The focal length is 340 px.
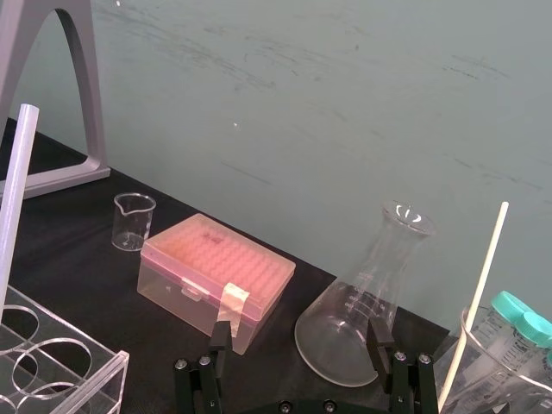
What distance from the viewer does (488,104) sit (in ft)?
1.749

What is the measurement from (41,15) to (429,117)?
1.752 ft

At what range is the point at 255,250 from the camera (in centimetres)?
32.8

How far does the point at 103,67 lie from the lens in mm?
745

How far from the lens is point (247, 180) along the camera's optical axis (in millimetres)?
720

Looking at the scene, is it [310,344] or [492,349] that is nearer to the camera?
[492,349]

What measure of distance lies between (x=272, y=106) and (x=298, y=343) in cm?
47.2

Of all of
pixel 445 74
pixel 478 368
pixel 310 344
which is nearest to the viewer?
pixel 478 368

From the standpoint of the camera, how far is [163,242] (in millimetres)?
288

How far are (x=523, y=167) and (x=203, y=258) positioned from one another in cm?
53.7

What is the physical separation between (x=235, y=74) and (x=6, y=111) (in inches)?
16.52

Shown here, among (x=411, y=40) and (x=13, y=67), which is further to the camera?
(x=411, y=40)

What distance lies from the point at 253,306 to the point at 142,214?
15.0 centimetres

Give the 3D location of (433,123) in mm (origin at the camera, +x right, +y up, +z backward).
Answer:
(259, 149, -568)

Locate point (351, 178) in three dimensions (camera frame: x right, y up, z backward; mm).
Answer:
(136, 65, -644)

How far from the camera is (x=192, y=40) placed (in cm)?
65.8

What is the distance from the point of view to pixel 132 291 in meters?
0.303

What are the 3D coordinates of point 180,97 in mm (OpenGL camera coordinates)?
(-206, 241, -706)

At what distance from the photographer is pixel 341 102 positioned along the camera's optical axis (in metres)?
0.606

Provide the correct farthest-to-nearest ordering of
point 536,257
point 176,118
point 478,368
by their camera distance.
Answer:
1. point 176,118
2. point 536,257
3. point 478,368

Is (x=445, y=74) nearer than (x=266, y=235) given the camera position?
Yes

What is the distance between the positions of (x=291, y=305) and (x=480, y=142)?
0.431 m

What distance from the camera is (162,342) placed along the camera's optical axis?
0.267 meters
